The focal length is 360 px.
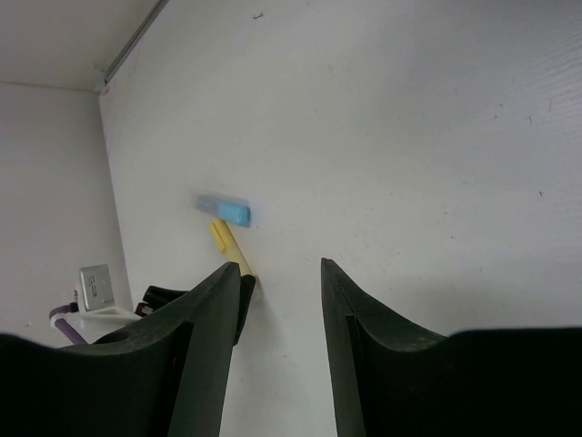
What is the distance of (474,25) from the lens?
224 mm

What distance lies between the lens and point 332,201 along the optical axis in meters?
0.323

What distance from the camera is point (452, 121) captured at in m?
0.240

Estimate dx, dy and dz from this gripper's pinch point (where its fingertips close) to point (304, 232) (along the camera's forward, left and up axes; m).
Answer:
(0.205, -0.016, 0.008)

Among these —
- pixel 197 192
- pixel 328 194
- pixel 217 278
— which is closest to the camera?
pixel 217 278

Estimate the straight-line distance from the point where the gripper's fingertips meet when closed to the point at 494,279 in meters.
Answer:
0.162

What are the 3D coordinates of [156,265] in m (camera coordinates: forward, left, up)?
(0.615, 0.233, -0.076)

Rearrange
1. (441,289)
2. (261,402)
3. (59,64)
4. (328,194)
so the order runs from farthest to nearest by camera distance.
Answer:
1. (59,64)
2. (261,402)
3. (328,194)
4. (441,289)

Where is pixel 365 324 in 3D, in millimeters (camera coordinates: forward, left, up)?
(81, -16, -23)

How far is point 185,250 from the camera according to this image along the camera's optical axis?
0.536 m

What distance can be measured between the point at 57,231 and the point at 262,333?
1.736 ft

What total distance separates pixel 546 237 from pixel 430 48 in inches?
5.65

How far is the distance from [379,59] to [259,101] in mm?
146

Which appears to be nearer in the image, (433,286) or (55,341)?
(433,286)

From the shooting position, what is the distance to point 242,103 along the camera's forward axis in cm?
40.0

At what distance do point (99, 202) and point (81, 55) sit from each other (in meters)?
0.289

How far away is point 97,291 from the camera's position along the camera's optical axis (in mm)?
323

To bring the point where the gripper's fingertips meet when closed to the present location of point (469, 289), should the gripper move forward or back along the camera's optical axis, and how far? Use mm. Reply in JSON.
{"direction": "forward", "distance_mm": 96}

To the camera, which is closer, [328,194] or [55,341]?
[328,194]

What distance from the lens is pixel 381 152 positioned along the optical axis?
283 mm

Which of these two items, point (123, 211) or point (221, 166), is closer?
point (221, 166)

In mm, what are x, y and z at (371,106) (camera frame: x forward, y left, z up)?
(284, -62, 90)

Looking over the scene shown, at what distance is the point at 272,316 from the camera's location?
40.5cm

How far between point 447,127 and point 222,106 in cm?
27.5

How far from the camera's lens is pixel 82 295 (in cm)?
31.5

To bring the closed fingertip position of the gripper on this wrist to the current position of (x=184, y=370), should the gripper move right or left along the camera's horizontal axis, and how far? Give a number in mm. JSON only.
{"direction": "left", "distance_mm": 17}

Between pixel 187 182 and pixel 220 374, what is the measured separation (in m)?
0.434
